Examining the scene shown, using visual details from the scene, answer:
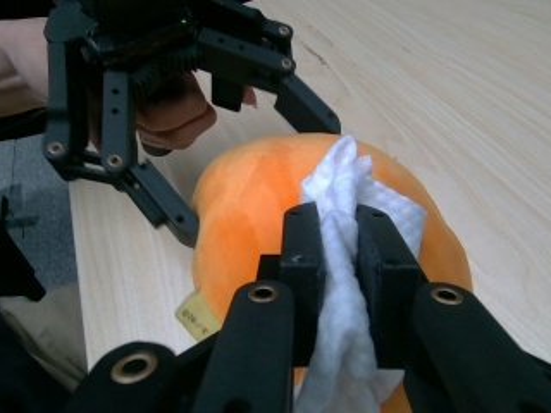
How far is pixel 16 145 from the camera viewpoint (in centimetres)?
159.0

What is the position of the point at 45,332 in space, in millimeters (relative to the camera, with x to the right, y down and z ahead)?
(-189, 104, 317)

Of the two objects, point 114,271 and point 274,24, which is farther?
point 114,271

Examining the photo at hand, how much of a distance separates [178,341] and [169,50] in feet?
0.507

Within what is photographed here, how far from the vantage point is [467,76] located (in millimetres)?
331

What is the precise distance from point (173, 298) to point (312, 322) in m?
0.177

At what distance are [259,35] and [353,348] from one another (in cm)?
16.9

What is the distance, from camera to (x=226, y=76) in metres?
0.190

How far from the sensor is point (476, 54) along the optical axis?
1.158ft

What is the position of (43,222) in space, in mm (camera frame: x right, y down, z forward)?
(-767, 54, 1280)

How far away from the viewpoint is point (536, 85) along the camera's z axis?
1.018 ft

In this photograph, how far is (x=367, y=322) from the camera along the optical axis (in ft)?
0.244

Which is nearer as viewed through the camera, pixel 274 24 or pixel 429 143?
pixel 274 24

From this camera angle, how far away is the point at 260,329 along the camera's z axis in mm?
59

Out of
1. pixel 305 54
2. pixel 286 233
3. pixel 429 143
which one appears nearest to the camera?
pixel 286 233

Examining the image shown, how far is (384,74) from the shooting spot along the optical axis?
1.152 ft

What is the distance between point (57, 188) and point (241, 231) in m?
1.483

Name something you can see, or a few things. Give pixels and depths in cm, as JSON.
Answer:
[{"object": "crumpled white wipe", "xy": [350, 258], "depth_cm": 8.7}]
